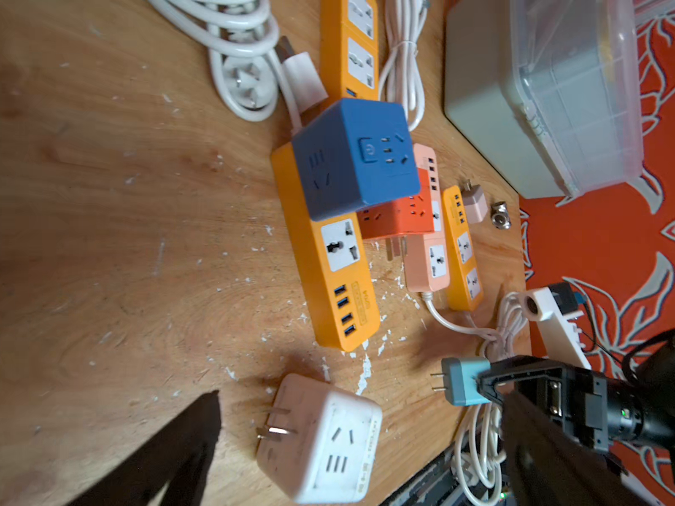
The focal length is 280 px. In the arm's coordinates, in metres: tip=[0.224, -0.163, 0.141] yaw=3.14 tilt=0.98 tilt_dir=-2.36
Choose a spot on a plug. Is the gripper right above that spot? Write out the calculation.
Plug: pixel (460, 373)
Going straight down, the gripper lands at: (215, 353)
Error right in the image ≈ 0.232 m
Error up in the image ≈ -0.045 m
Image right, in the arm's axes = (cos(yaw), sin(yaw)) = (cos(3.14), sin(3.14)) = (-1.000, 0.002)
Image up, in the arm's axes = (-sin(yaw), cos(yaw)) = (-0.002, -1.000)
Move = error right · image right + error up · image up = 0.232 · (-1.000, 0.002) + (-0.045) · (-0.002, -1.000) = (-0.232, 0.045) m
Goal = tip + move = (0.224, -0.163) + (-0.232, 0.045) = (-0.008, -0.118) m
Distance to move = √((-0.232)² + 0.045²) = 0.236 m
Lined up (within 0.02 m)? 0.236 ≥ 0.02, so no
